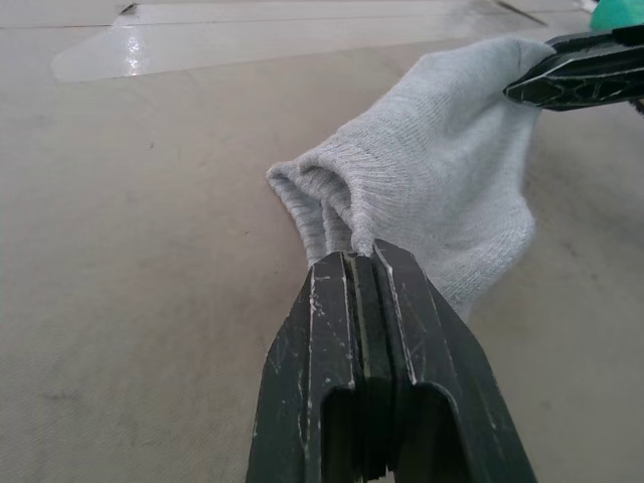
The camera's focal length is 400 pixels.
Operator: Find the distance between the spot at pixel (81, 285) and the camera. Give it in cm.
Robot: 11 cm.
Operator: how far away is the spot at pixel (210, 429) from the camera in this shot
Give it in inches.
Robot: 4 in.
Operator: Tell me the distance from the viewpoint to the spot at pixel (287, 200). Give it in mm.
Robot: 147 mm.
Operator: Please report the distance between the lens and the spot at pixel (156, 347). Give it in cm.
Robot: 11 cm.
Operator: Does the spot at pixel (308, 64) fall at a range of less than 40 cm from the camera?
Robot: Yes.
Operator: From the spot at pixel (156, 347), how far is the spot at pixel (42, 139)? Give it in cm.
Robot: 9 cm.
